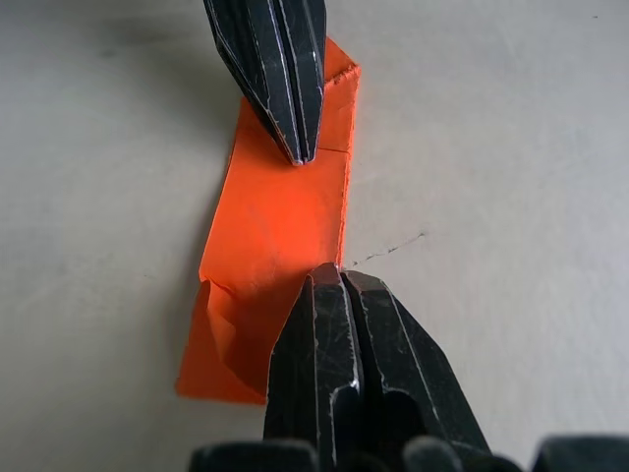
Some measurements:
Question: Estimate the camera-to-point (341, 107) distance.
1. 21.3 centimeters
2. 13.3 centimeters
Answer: 2. 13.3 centimeters

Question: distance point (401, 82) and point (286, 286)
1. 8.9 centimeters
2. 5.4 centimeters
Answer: 1. 8.9 centimeters

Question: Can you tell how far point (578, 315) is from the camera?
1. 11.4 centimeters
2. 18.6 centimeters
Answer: 1. 11.4 centimeters

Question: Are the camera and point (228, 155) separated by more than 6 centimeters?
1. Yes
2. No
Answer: 1. Yes

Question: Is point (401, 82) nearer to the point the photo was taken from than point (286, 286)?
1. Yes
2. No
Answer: 2. No

